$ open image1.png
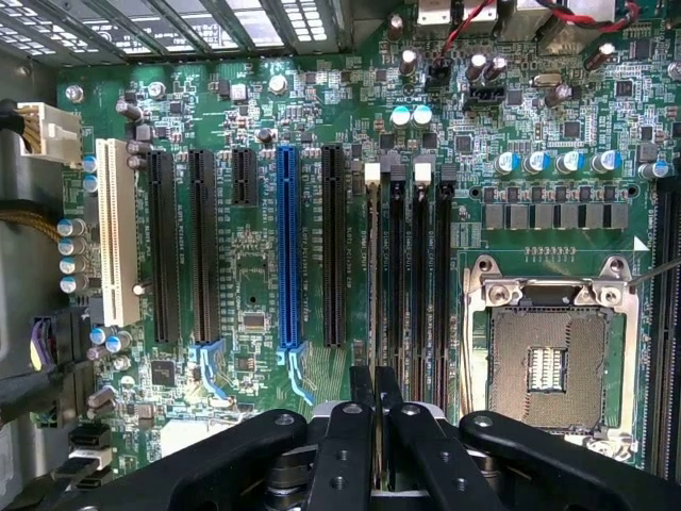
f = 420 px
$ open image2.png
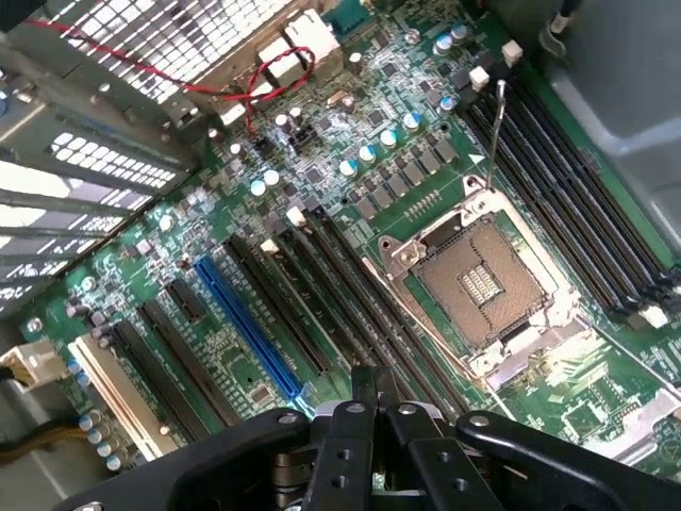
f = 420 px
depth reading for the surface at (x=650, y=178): 201 millimetres.
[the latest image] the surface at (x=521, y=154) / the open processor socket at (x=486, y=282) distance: 70 millimetres.
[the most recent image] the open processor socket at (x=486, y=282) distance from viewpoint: 226 millimetres.
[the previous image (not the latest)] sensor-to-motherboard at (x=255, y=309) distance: 202 millimetres.
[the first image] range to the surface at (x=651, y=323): 183 millimetres.
